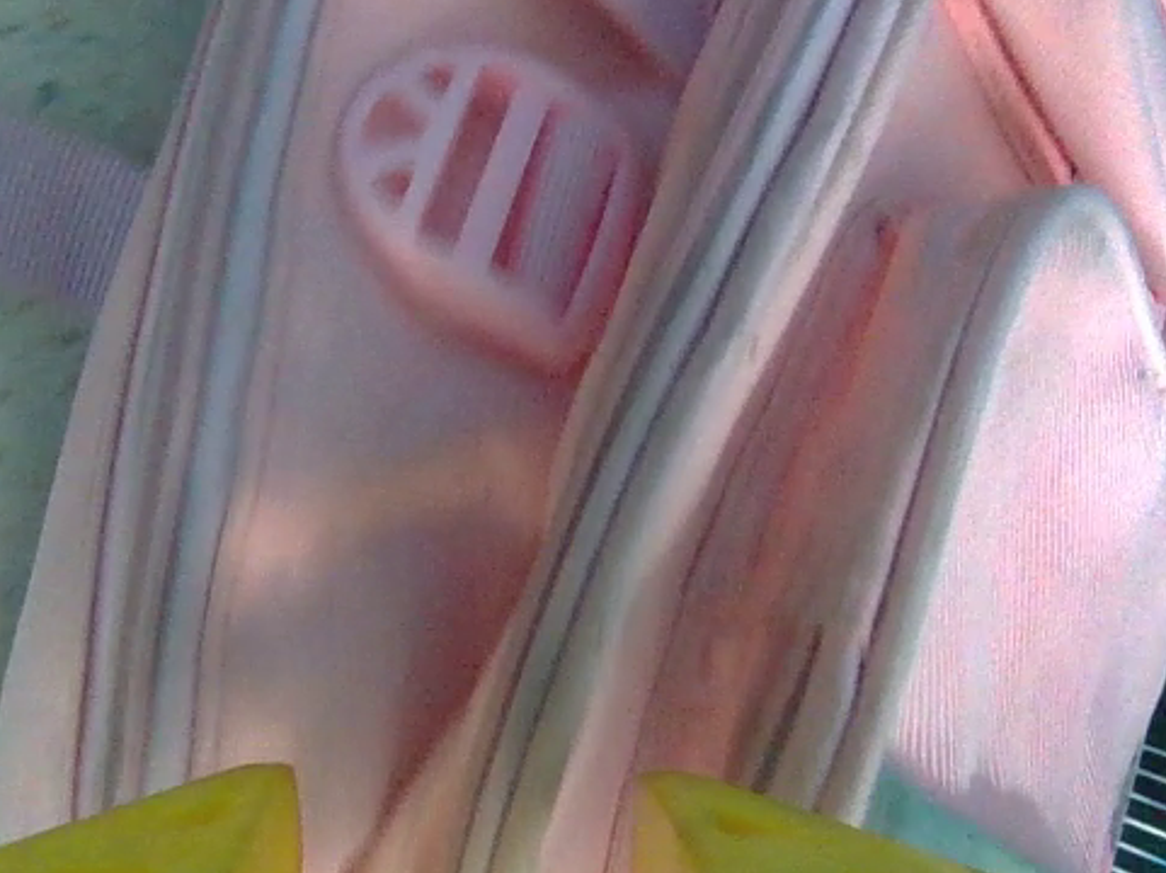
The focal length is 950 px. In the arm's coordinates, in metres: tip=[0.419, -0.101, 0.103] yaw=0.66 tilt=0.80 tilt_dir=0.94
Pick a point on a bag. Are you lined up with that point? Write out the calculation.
Bag: at (478, 379)
Spot straight below the gripper: (262, 689)
Gap right in the picture ≈ 0.038 m
Gap up in the picture ≈ 0.035 m
Picture right, in the arm's axes = (cos(yaw), sin(yaw)) = (cos(0.66), sin(0.66)) = (0.790, 0.613)
Picture up, in the arm's axes = (-sin(yaw), cos(yaw)) = (-0.613, 0.790)
Move = gap right × picture right + gap up × picture up = 0.038 × (0.790, 0.613) + 0.035 × (-0.613, 0.790) = (0.009, 0.051) m
Target = tip + move = (0.419, -0.101) + (0.009, 0.051) = (0.428, -0.050) m
Length of the move = √(0.009² + 0.051²) = 0.052 m
Lined up (within 0.02 m)? 0.052 ≥ 0.02, so no
